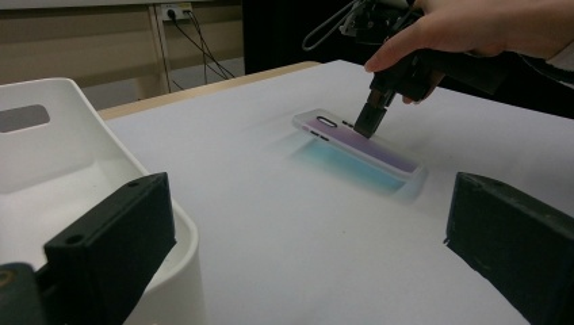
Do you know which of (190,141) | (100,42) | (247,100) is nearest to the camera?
(190,141)

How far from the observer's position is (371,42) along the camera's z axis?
31.1 centimetres

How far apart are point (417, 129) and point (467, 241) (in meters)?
0.383

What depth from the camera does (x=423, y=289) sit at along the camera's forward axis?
21.1 cm

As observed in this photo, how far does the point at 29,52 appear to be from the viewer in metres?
1.256

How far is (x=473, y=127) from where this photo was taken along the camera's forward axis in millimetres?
439

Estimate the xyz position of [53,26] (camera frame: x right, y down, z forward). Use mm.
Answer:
(-1011, -592, 1266)

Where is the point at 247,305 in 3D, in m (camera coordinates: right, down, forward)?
(-0.026, 0.094, 0.193)

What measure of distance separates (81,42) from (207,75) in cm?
65.8

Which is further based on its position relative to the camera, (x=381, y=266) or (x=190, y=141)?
(x=190, y=141)

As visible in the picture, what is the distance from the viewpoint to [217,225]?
25.4cm

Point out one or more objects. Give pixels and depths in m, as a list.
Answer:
- white bin (75, 176): 0.303 m
- phone case (359, 145): 0.328 m

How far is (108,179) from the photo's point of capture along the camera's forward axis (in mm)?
288

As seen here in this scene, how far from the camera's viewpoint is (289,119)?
1.454 ft

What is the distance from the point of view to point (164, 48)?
158.2 cm

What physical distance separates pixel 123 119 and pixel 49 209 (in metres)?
0.188

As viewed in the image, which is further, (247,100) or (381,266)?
(247,100)

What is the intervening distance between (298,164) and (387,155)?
0.327 ft
